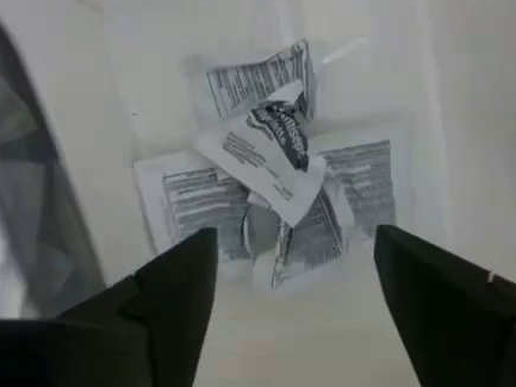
<question>How far ahead of the fingertips, along the approach axis, is the white bin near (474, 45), in millimeters? Return JSON.</question>
<answer>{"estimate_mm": 59}</answer>
<question>Operator question: is the small white packet near (254, 144) to the gripper's left in this view? Return JSON.</question>
<answer>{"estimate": true}</answer>
<question>Horizontal and vertical move so the jaws point at the white bin, in millimeters? Return JSON. Count right and down as positive.</question>
<answer>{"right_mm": 73, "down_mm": -51}</answer>
<question>What is the remaining forward travel for the fingers to reach the small white packet near (254, 144), in millimeters? Return JSON.</question>
<answer>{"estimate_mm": 44}</answer>
<question>In the wrist camera image, does the gripper need to move up or down to point straight at the small white packet near (254, 144)? Return JSON.</question>
<answer>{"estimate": "up"}</answer>
